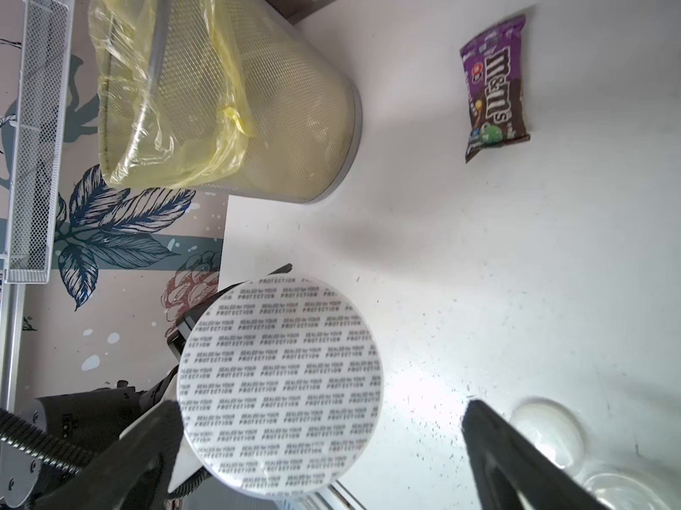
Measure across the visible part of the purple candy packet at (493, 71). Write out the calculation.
Physical size ~ 12.1 cm
Endpoints: (492, 26), (496, 146)
Size in pixels = sqrt((496 - 492)**2 + (146 - 26)**2) = 120 px
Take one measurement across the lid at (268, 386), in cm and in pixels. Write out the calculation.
Physical size ~ 8.3 cm
Endpoints: (178, 386), (382, 386)
Size in pixels = 382 - 178 = 204 px
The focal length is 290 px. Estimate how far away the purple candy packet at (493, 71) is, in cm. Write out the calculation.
Depth = focal length * physical size / size in pixels = 290 * 12.1 / 120 = 29.2 cm
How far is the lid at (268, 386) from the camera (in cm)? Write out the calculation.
Depth = focal length * physical size / size in pixels = 290 * 8.3 / 204 = 11.8 cm
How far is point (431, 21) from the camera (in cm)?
36.1
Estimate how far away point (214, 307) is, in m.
0.118
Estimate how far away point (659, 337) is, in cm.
21.9
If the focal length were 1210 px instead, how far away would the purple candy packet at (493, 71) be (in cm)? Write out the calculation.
Depth = focal length * physical size / size in pixels = 1210 * 12.1 / 120 = 122.0 cm
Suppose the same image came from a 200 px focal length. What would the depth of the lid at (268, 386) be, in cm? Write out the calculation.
Depth = focal length * physical size / size in pixels = 200 * 8.3 / 204 = 8.1 cm
